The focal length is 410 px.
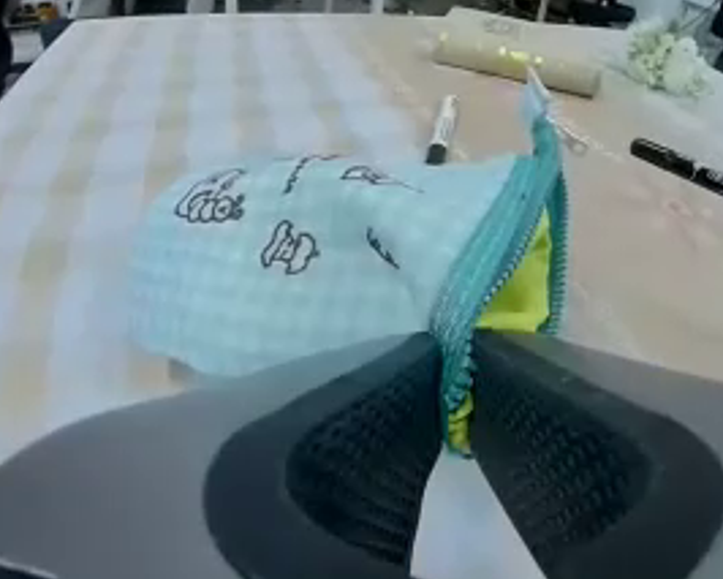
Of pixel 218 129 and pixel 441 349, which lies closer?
pixel 441 349

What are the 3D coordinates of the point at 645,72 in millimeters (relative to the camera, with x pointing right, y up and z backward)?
(431, 305, -464)

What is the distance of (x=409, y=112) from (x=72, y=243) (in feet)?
0.986

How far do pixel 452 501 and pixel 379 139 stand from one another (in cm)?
27.5

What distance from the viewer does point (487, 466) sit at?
0.113 m

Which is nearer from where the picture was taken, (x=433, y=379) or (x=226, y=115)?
(x=433, y=379)

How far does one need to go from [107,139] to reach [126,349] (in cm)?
20.2

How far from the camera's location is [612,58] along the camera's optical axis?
1.739ft

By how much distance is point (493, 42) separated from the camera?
0.431 metres

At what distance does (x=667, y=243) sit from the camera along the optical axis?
26.9 cm

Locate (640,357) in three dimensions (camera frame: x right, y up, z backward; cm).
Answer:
(15.5, -4.9, -21.3)

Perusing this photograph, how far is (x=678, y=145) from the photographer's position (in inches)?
14.37

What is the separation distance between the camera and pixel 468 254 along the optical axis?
0.387 feet

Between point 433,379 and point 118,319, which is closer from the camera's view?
point 433,379

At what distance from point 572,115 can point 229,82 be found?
1.253 ft

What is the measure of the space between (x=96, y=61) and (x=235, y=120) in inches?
9.34

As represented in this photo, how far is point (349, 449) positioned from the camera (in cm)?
8.9

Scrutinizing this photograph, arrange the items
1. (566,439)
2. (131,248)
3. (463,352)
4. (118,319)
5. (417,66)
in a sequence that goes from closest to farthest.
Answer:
(566,439)
(463,352)
(118,319)
(131,248)
(417,66)

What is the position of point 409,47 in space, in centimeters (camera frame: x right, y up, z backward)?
(5.7, 32.5, -49.0)

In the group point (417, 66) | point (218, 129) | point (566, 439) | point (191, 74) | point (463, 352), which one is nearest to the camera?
point (566, 439)

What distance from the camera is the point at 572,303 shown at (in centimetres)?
23.8

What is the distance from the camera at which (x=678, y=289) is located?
9.49 inches

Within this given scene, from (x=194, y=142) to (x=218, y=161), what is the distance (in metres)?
0.037
